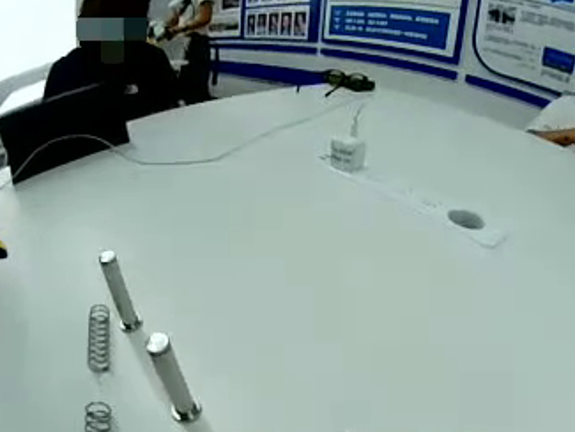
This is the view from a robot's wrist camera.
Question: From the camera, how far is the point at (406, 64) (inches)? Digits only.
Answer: 89.4

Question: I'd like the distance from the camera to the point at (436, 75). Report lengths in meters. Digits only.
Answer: 2.123

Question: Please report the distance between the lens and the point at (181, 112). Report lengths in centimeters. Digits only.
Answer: 77.9

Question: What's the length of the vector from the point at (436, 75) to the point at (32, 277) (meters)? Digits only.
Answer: 2.368

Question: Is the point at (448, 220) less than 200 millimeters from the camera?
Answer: No

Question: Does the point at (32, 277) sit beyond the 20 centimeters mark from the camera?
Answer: Yes

